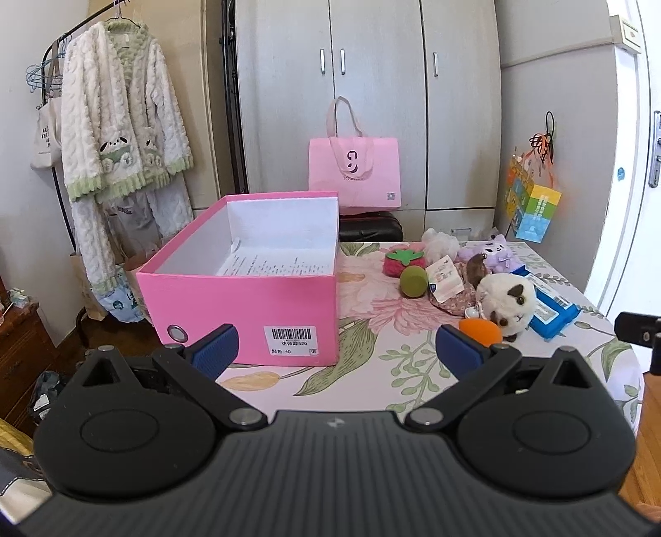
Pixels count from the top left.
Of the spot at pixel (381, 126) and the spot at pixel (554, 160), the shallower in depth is the spot at pixel (554, 160).
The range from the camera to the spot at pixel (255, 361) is 303 mm.
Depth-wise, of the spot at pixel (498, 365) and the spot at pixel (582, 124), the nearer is the spot at pixel (498, 365).
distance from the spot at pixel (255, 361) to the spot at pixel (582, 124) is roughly 973 mm
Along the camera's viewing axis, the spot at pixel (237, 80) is 986 mm out.
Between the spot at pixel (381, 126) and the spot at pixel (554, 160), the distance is 635 mm.
